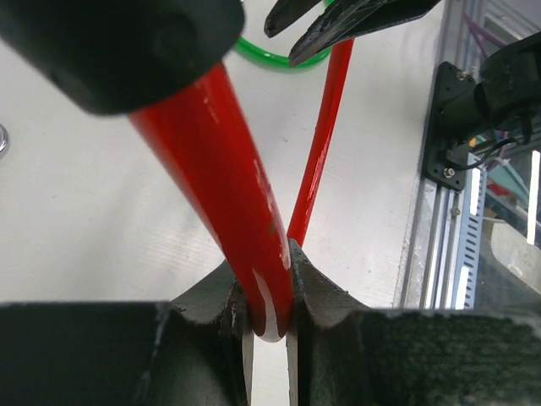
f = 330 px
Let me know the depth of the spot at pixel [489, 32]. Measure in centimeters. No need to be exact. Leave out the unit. 56
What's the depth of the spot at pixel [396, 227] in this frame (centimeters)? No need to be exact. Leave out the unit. 41
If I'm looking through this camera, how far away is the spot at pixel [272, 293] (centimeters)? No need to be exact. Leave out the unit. 8
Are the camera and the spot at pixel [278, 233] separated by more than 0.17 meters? no
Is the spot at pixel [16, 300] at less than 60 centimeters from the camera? yes
